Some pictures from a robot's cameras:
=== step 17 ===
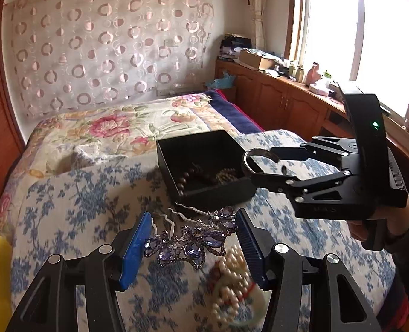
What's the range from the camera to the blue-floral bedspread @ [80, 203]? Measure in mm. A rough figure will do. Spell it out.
two hundred forty-eight millimetres

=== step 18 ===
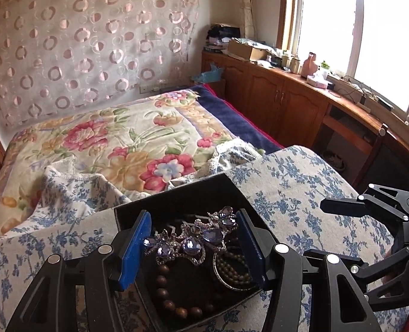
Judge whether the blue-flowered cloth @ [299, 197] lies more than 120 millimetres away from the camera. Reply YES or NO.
YES

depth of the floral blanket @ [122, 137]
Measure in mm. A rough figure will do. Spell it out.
eight hundred forty-one millimetres

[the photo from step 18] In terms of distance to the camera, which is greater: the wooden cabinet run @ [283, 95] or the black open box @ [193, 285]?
the wooden cabinet run

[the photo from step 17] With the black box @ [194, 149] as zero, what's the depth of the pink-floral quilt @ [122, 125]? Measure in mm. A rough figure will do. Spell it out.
six hundred ninety-one millimetres

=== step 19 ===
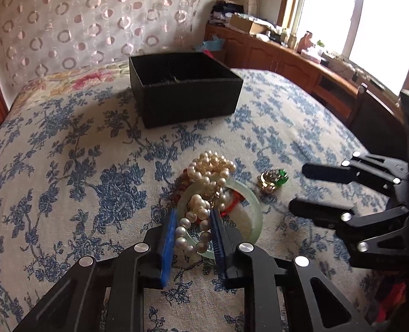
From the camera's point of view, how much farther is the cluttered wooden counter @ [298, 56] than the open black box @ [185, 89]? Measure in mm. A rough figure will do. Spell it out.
eight hundred eighty-six millimetres

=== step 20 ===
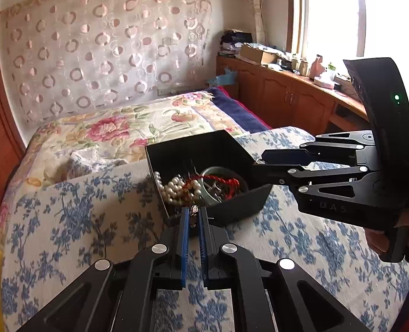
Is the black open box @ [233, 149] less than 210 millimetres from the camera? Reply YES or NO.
NO

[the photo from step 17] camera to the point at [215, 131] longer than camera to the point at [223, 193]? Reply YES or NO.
YES

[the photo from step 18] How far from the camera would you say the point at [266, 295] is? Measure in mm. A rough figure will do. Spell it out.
one hundred fifty-seven millimetres

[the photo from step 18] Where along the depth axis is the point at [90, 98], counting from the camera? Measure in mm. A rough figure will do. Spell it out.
one thousand five hundred twenty-three millimetres

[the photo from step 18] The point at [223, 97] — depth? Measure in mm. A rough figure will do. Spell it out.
one thousand eight hundred three millimetres

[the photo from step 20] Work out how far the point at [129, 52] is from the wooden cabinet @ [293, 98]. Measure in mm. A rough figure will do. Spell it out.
one thousand six hundred twenty-seven millimetres

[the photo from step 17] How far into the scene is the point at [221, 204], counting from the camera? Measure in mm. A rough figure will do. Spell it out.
two hundred sixty-three millimetres

